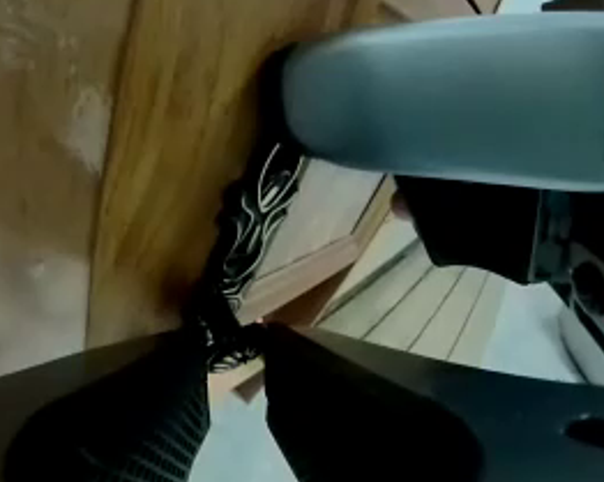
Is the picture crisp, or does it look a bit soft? It looks a bit soft and blurry, with little fine detail.
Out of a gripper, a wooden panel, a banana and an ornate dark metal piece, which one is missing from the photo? Banana
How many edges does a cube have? Twelve edges
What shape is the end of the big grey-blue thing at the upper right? Its end is smooth and rounded.
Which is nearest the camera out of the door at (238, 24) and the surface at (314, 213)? the door at (238, 24)
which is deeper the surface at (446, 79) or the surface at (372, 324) the surface at (372, 324)
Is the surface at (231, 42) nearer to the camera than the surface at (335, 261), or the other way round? the surface at (231, 42)
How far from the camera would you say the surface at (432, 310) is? 0.916 metres
